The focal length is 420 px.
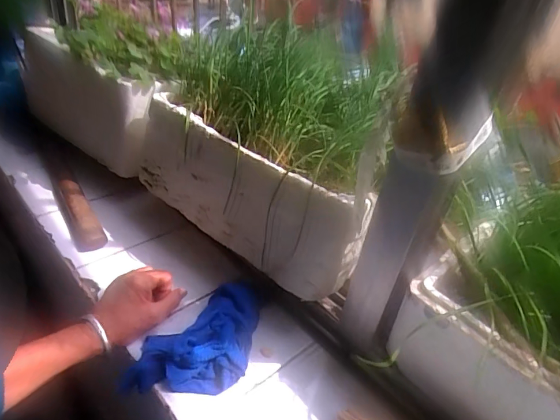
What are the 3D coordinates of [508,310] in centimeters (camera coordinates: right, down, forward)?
(21.7, 9.6, 40.0)

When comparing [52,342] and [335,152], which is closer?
[52,342]

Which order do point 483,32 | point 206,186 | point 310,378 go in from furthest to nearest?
point 206,186 → point 310,378 → point 483,32

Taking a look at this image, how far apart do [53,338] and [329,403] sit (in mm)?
324

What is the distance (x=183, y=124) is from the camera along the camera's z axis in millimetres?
601

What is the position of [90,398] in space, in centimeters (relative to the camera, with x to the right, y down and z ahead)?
(-37.5, 37.5, 83.7)

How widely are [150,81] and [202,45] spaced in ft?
0.32

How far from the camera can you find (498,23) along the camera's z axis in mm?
315

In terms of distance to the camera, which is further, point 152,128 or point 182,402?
point 152,128

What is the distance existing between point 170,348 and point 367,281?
245mm

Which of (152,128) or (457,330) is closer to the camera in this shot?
(457,330)

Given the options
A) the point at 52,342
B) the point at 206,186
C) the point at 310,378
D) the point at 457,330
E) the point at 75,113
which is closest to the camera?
the point at 457,330

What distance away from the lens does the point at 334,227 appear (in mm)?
503

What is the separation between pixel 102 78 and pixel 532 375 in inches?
26.78

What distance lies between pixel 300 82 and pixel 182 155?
0.671 ft

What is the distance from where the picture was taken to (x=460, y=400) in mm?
432

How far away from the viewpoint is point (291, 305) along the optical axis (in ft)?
1.82

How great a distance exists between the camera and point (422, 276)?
0.44 m

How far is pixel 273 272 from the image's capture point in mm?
578

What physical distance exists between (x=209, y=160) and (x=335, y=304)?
273mm

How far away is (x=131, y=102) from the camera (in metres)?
0.66

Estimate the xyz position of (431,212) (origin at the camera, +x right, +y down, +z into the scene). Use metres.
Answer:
(0.155, 0.003, 0.431)

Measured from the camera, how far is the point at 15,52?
2.701ft
